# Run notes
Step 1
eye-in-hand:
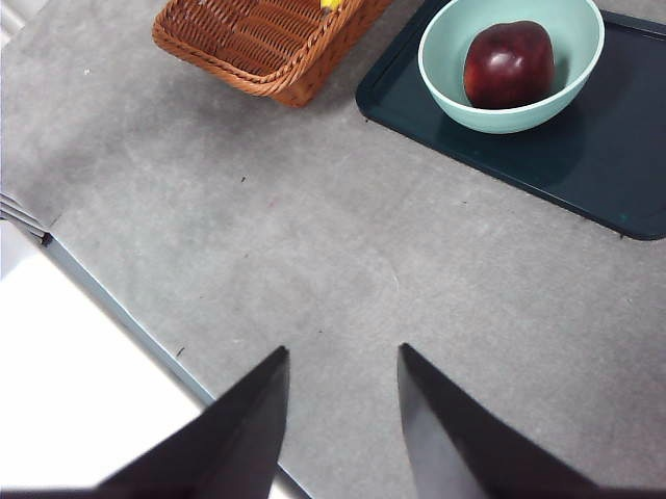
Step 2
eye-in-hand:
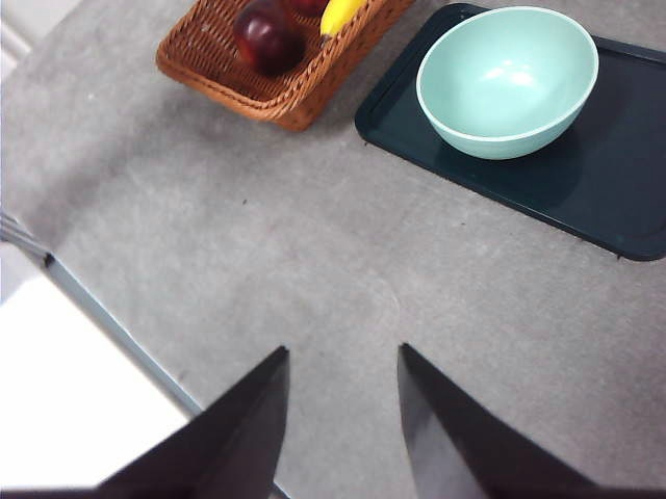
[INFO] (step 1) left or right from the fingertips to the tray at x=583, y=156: Right
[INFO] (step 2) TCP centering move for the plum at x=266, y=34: Left: 3 inches, then up: 4 inches
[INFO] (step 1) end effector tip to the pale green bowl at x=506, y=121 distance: 9 inches
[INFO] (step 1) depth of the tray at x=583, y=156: 13 inches
